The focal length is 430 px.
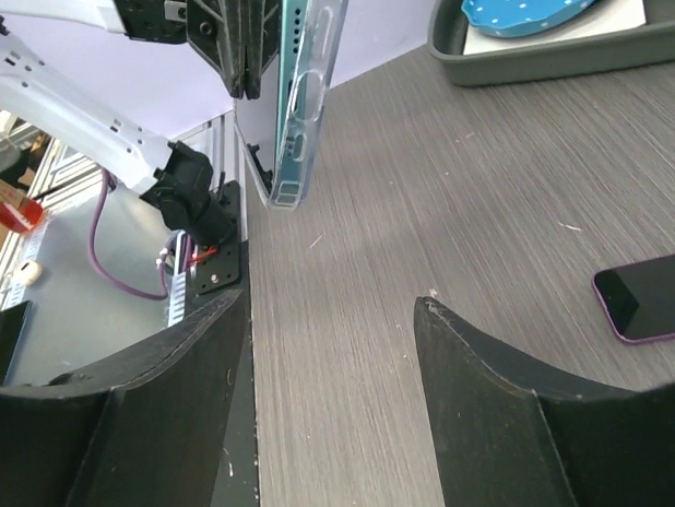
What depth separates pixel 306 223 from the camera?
1.918 feet

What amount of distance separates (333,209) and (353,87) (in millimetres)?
258

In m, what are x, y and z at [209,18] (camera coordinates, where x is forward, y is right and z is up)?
(0.233, -0.071, 0.129)

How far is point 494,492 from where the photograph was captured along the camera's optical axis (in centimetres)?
7.8

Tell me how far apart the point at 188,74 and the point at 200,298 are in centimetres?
43.1

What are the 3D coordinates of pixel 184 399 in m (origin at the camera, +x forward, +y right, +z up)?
(0.091, -0.033, -0.031)

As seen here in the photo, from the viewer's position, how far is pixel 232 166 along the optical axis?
72.4 centimetres

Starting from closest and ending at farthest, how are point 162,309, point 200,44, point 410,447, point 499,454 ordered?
point 499,454 → point 200,44 → point 410,447 → point 162,309

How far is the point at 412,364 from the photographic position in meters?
0.422

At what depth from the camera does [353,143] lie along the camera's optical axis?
637mm

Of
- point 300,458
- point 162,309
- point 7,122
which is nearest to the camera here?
point 300,458

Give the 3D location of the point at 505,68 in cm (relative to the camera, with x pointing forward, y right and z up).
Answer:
(55.3, 21.8, 24.1)

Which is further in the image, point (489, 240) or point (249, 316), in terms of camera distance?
point (249, 316)

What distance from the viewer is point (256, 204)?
2.116 feet

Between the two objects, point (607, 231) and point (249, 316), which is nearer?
point (607, 231)

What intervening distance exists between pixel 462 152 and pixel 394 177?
0.091m

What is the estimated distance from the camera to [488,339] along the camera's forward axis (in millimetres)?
102

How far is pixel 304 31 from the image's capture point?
108 mm

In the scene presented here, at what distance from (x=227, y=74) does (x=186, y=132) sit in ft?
2.339

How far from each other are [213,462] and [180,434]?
31 millimetres

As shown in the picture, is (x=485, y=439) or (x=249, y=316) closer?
(x=485, y=439)

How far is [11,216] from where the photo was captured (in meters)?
0.838

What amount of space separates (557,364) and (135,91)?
78.6cm
